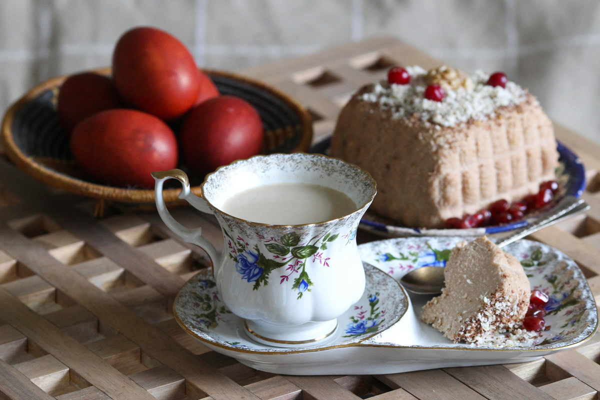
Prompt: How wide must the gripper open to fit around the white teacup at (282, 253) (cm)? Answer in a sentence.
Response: The real-world width of the white teacup at (282, 253) is close to 9.0 cm.

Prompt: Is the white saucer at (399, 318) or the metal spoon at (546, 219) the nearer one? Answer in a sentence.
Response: Comparing how far the white saucer at (399, 318) and the metal spoon at (546, 219) are from the camera, the nearer is the white saucer.

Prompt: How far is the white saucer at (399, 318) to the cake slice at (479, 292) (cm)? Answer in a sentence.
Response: The direct distance between the white saucer at (399, 318) and the cake slice at (479, 292) works out to 4.2 cm.

